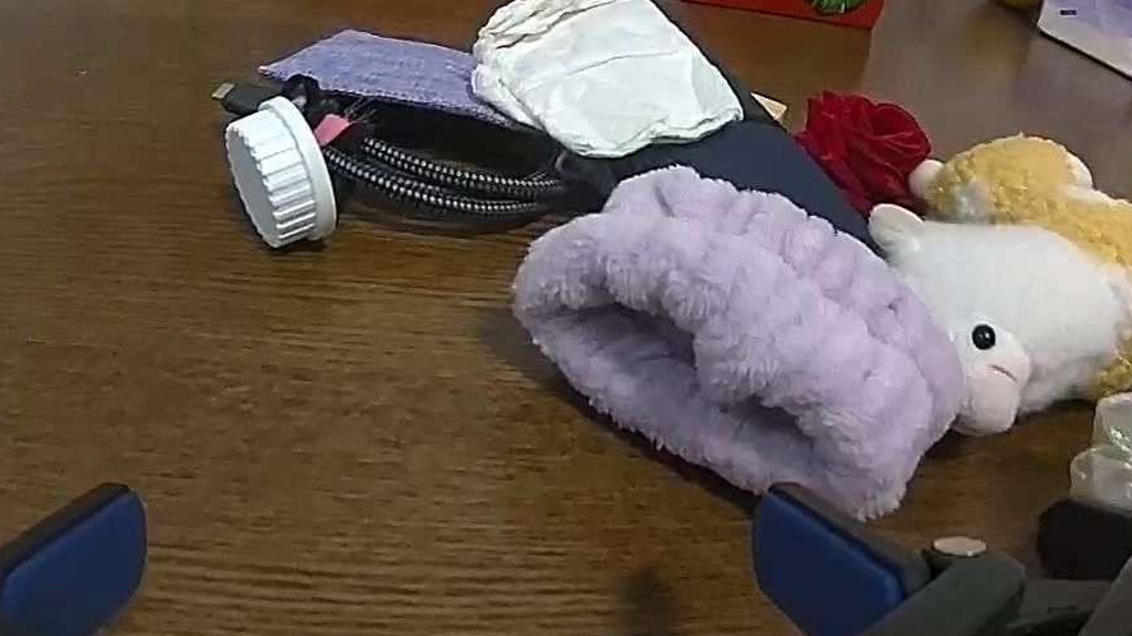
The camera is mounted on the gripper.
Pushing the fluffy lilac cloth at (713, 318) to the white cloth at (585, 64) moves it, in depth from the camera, farther
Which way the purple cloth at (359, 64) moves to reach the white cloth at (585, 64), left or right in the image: right.
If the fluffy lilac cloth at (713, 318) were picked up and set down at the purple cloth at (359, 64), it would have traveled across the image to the left.
